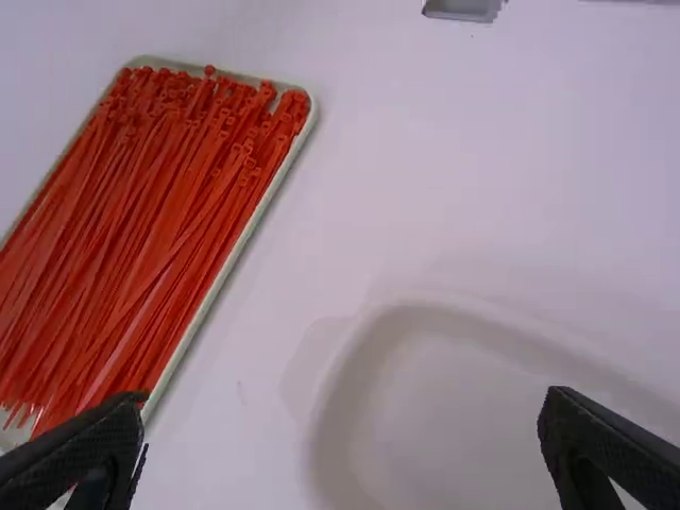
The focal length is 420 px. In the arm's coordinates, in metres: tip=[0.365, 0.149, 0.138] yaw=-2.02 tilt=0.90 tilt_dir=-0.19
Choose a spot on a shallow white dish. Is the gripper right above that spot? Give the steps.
Shallow white dish: at (457, 404)
Where the gripper would land: (433, 428)
Gap right in the image ≈ 0.015 m
Gap up in the image ≈ 0.013 m
Image right, in the arm's axes = (cos(yaw), sin(yaw)) = (cos(-2.02), sin(-2.02)) = (-0.434, -0.901)
Image up, in the arm's axes = (-sin(yaw), cos(yaw)) = (0.901, -0.434)
Move = gap right × image right + gap up × image up = 0.015 × (-0.434, -0.901) + 0.013 × (0.901, -0.434) = (0.005, -0.019) m
Goal = tip + move = (0.365, 0.149) + (0.005, -0.019) = (0.370, 0.130) m
Distance to move = √(0.005² + (-0.019)²) = 0.01965 m
Lined up (within 0.02 m)? 0.01965 < 0.02, so yes
